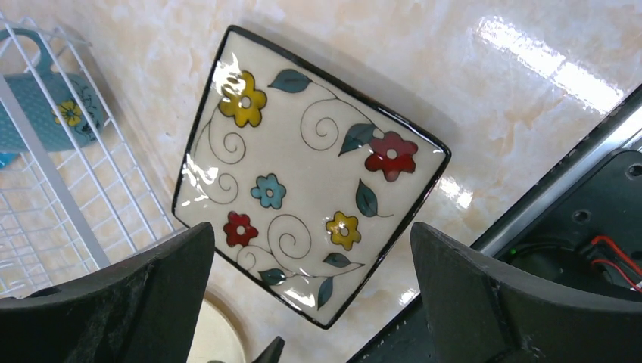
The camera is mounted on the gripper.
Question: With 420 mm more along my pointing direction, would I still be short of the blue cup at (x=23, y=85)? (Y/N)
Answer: N.

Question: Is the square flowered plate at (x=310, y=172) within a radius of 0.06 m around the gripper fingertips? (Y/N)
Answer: N.

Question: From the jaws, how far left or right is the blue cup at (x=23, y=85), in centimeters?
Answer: 26.8 left

